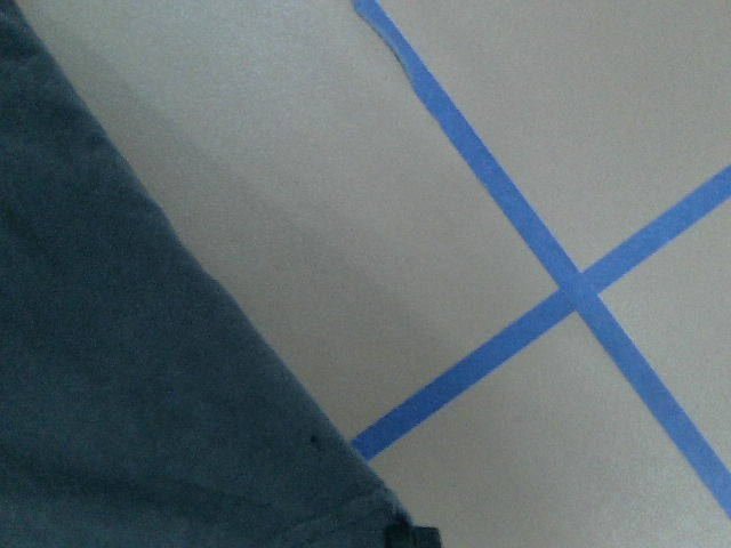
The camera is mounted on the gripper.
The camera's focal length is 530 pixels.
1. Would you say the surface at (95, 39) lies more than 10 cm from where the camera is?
Yes
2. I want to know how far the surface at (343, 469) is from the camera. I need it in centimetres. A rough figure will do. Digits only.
17
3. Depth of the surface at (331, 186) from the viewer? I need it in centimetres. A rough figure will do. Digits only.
21
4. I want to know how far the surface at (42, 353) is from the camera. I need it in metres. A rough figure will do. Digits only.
0.18
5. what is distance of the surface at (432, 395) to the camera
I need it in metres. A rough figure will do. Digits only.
0.20
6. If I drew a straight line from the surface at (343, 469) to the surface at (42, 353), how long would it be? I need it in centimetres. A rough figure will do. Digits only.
11
